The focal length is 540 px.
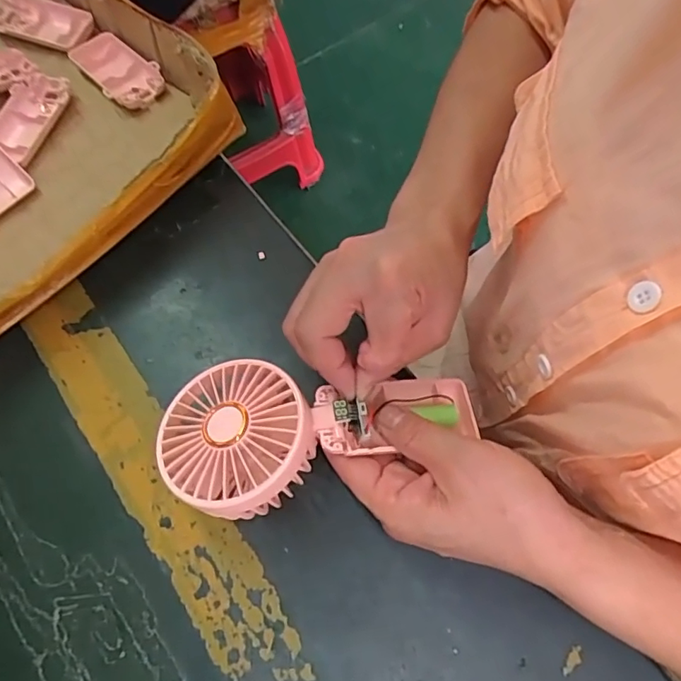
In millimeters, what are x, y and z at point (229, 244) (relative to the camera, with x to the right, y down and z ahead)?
(-84, -73, 407)

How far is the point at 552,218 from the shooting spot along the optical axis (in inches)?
9.14

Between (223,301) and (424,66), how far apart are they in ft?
3.88

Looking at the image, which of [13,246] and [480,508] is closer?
[480,508]

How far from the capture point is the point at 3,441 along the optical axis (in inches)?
13.53

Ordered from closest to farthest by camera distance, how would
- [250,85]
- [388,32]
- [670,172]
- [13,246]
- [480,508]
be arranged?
[670,172], [480,508], [13,246], [250,85], [388,32]

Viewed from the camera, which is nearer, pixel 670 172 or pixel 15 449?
pixel 670 172

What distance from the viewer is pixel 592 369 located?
23.3 cm

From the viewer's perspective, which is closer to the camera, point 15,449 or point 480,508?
point 480,508

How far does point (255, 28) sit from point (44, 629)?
2.963ft

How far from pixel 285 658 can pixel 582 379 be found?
0.22m

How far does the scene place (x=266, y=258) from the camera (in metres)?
0.40

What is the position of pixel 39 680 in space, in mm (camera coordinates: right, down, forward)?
(-163, 184, 289)

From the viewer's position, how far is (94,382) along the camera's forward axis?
0.36m

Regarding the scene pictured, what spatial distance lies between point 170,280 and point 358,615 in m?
0.26

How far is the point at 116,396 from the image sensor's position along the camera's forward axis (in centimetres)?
35.6

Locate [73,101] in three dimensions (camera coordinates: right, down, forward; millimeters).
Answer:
(-226, -202, 452)

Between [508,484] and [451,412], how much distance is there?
75mm

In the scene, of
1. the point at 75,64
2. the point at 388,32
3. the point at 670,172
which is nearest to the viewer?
the point at 670,172

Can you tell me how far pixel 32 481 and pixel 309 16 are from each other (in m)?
1.23

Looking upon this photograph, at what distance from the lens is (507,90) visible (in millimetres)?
326

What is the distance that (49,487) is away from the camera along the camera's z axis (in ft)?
1.09

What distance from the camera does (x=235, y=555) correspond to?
12.39 inches
